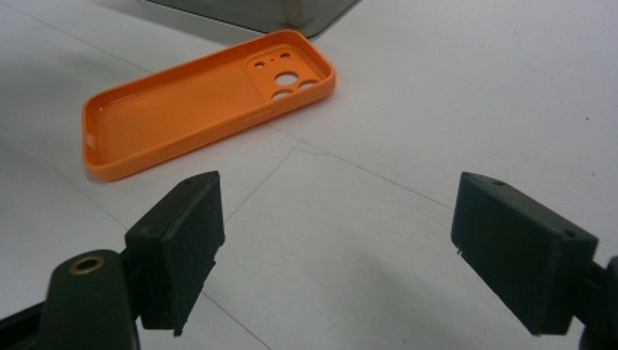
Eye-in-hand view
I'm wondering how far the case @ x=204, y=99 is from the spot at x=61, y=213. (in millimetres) 101 mm.
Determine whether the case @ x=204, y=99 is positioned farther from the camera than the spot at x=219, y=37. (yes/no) No.
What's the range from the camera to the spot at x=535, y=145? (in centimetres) 16.6 cm.
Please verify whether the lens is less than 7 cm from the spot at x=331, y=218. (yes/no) No.
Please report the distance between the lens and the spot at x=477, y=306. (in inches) 4.7 in.
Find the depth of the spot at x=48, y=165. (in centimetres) 18.5 cm.
